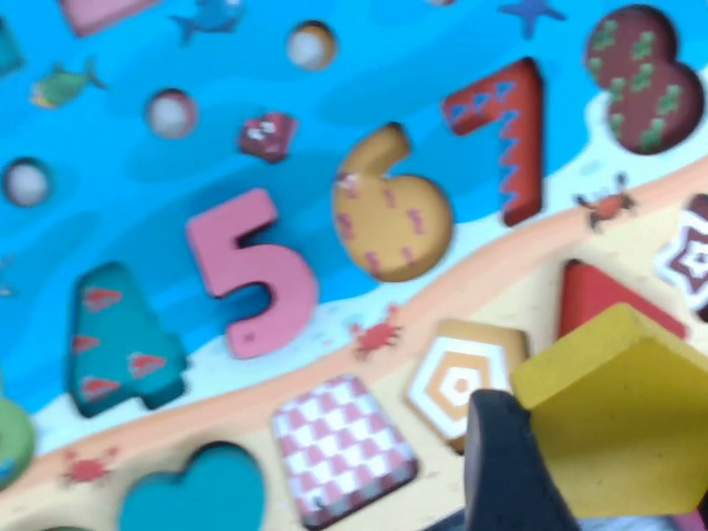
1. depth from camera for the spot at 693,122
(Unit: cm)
17.9
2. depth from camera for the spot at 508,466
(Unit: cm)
8.8
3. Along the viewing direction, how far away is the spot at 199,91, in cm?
16.6
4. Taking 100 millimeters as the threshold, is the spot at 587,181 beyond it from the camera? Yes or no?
Yes.
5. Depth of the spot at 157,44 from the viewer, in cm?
16.4
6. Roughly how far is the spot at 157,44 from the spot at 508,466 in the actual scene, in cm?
13.0
